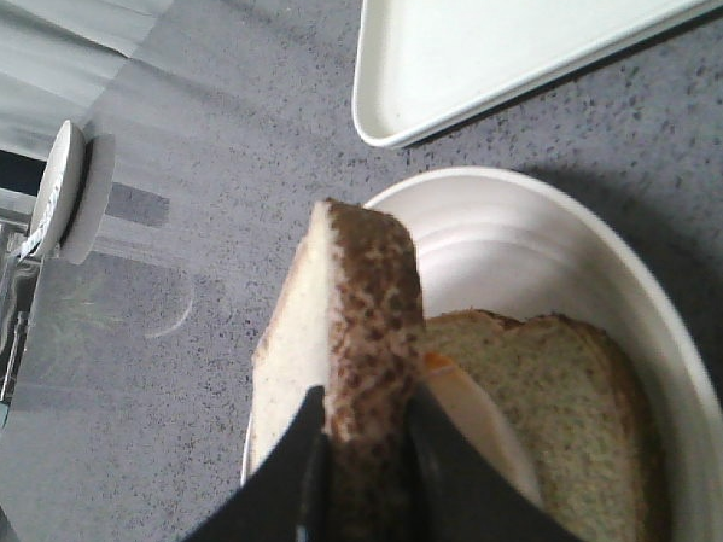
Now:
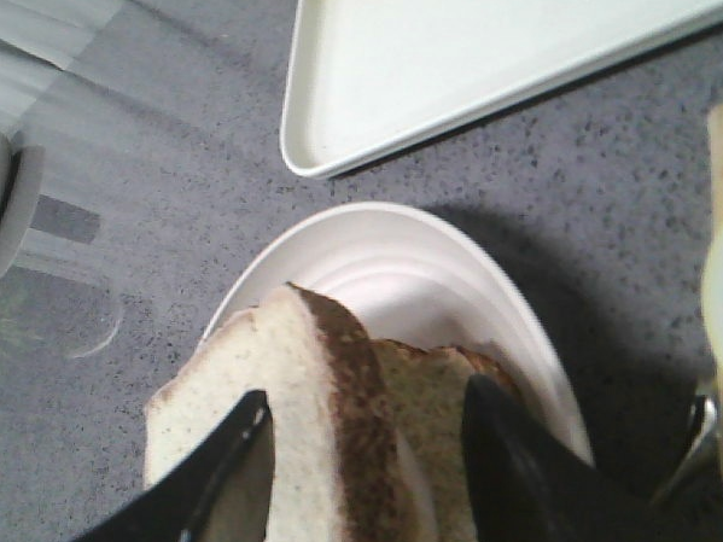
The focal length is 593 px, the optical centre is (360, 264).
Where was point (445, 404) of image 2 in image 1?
[548, 377]
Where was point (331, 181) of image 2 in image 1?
[406, 150]
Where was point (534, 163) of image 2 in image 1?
[636, 116]
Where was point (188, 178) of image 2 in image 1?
[258, 156]
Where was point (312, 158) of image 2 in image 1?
[385, 128]
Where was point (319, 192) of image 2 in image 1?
[393, 162]
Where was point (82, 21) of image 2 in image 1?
[144, 8]
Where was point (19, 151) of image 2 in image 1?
[91, 141]
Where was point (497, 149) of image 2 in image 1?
[593, 103]
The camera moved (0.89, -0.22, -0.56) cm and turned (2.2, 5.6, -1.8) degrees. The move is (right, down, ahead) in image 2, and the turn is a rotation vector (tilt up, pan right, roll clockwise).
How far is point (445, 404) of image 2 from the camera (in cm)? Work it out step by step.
Same point in image 1: (548, 377)
Lens distortion: small
Corrected for the turn = (548, 377) rotated by (-2.2, -5.6, 1.8) degrees = (483, 402)
Shift in x = 483 - 445 = 38 px
Pixels from centre = 483 - 360 = 123 px
Depth = (focal length * move right - pixels from centre * move ahead) / shift = (593 * 0.89 - 123 * (-0.56)) / 38 = (527.77 - (-68.88)) / 38 = 596.65 / 38 = 15.7 cm
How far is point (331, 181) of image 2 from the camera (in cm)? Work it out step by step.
Same point in image 1: (406, 150)
Lens distortion: small
Corrected for the turn = (406, 150) rotated by (-2.2, -5.6, 1.8) degrees = (351, 174)
Shift in x = 351 - 331 = 20 px
Pixels from centre = 351 - 360 = -9 px
Depth = (focal length * move right - pixels from centre * move ahead) / shift = (593 * 0.89 - (-9) * (-0.56)) / 20 = (527.77 - 5.04) / 20 = 522.73 / 20 = 26.1 cm
